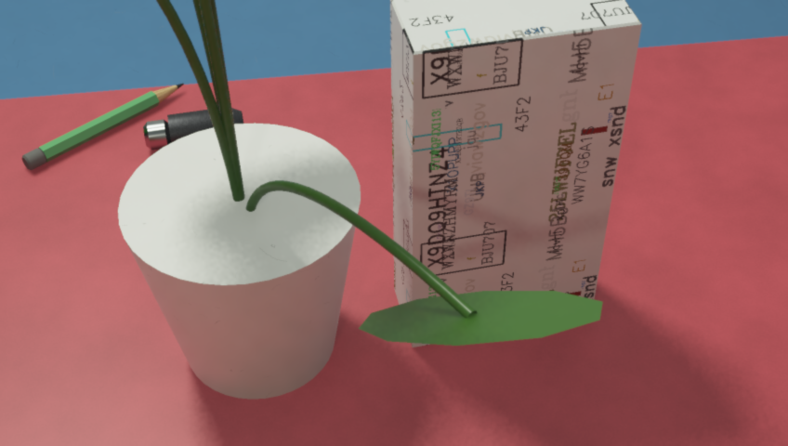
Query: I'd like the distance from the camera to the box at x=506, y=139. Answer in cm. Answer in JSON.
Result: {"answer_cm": 42.3}
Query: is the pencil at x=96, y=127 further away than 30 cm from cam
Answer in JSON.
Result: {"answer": true}
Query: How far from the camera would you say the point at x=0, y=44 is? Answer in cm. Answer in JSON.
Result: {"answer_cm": 196.5}
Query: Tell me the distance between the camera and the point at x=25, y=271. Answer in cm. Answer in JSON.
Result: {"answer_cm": 53.5}
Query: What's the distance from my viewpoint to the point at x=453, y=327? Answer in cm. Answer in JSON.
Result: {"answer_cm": 31.2}
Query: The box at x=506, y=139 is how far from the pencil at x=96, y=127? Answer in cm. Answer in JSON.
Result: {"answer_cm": 28.2}
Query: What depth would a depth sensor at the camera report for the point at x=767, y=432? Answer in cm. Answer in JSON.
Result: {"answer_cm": 46.1}
